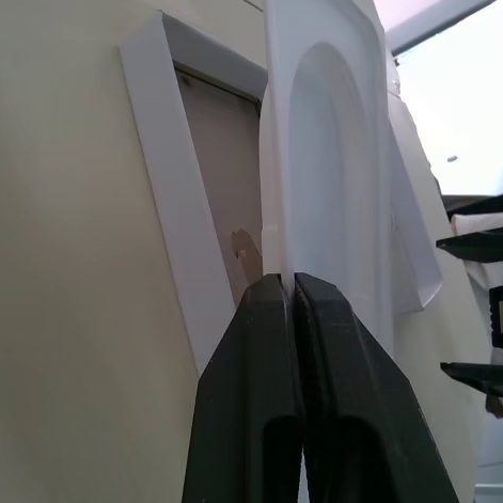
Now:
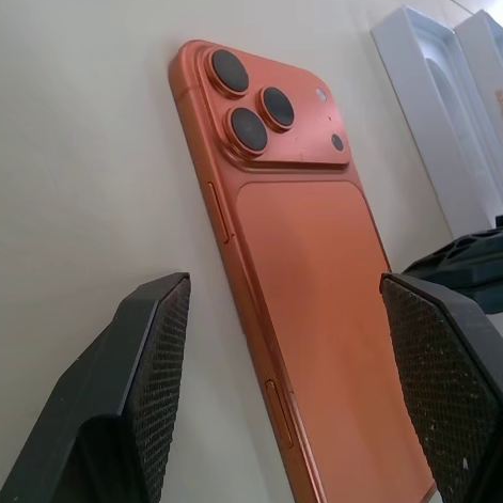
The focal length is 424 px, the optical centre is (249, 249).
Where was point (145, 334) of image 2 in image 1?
on the gripper
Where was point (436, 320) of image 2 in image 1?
on the gripper
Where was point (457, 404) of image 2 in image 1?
on the gripper
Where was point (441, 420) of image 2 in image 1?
on the gripper
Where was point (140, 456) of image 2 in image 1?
on the gripper
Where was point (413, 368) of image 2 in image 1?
on the gripper
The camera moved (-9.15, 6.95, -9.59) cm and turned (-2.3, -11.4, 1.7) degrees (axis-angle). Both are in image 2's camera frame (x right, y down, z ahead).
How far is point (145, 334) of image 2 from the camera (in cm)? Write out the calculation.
Match in image 1: it moves with the camera, so can't triangulate
Depth by eye ≈ 7.1 cm
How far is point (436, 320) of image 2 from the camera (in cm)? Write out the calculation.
Match in image 1: it moves with the camera, so can't triangulate
Depth by eye ≈ 7.4 cm
